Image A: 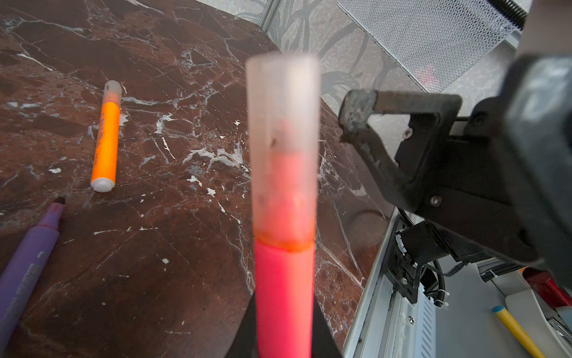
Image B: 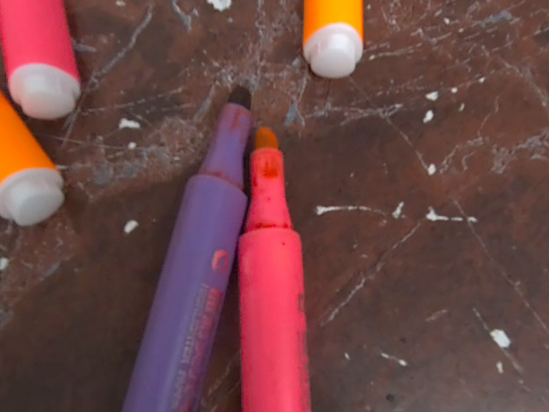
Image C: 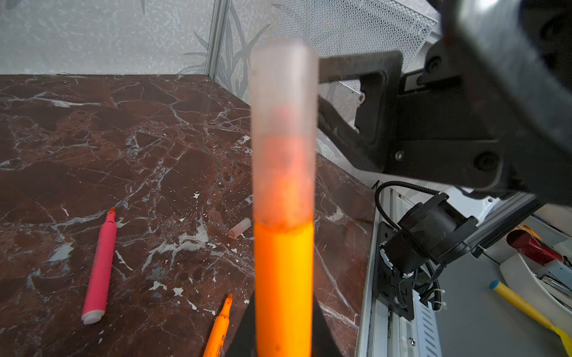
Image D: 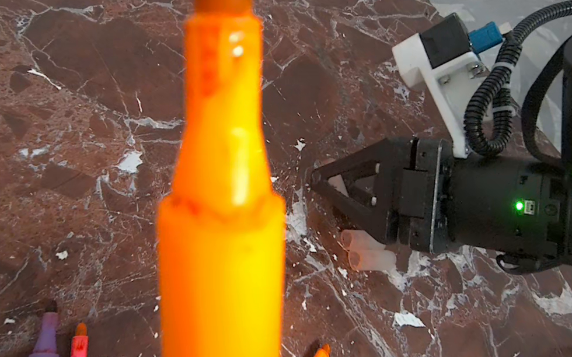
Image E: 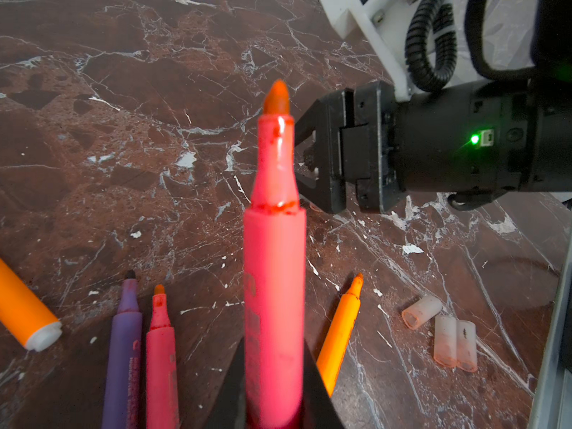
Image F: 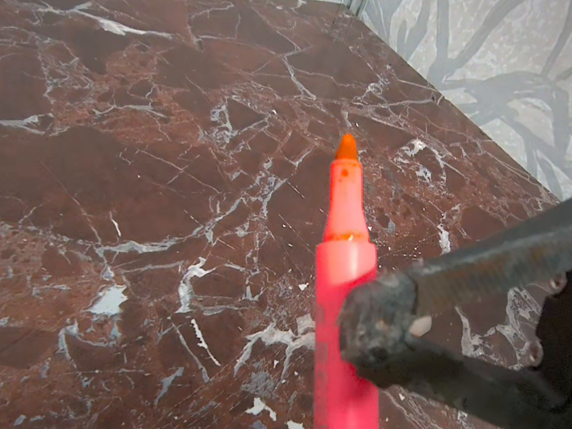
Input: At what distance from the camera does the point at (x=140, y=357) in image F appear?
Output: Approximately 21.9 cm.
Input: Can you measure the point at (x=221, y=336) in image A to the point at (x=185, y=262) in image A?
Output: ~6.6 cm
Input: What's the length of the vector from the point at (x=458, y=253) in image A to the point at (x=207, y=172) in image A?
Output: It's about 38.9 cm.
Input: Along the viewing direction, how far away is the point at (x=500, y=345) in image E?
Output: That's 24.1 cm.
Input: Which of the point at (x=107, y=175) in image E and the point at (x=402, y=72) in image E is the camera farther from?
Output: The point at (x=107, y=175) in image E.
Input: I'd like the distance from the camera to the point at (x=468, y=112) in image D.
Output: 26.1 cm or so.
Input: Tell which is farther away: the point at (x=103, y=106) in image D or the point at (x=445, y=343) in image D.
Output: The point at (x=445, y=343) in image D is further away.
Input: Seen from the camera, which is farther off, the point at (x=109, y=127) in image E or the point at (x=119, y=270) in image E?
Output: Probably the point at (x=109, y=127) in image E.
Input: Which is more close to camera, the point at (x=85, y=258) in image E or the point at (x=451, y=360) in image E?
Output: Closer: the point at (x=85, y=258) in image E
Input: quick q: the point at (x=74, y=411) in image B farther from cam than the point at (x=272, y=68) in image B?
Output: nope
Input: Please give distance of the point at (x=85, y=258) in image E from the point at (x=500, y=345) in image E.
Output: That's roughly 35.9 cm.
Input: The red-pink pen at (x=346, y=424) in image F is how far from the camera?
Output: Roughly 8.1 cm from the viewpoint.
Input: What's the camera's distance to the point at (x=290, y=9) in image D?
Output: It's 46.9 cm away.
